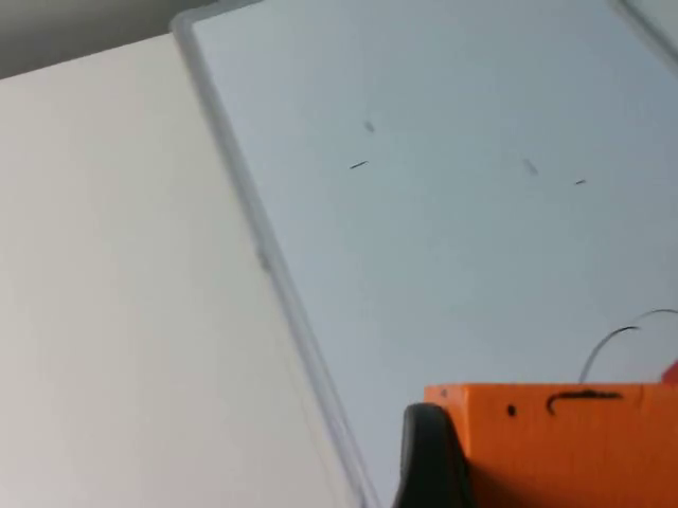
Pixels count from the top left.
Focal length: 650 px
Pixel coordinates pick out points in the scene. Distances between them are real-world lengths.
The distance of the point at 386,28 from the point at 654,356 is about 36.8 cm.
The distance of the point at 333,35 from the orange cube at 561,446 is about 55.5 cm.
The distance of the point at 263,177 from the point at 658,482 is about 44.3 cm.
The distance of the point at 605,469 from the point at 90,298 is about 43.1 cm.
Measured from the camera, the point at 654,356 sits behind the point at 658,482 by 32.6 cm.
Seen from the camera, of the point at 605,469 and the point at 263,177 the further one is the point at 263,177.
Comparing the orange cube at 561,446 and the point at 333,35, the more distant object is the point at 333,35.
Of the point at 90,298 and the point at 386,28, nearest the camera position is the point at 90,298.
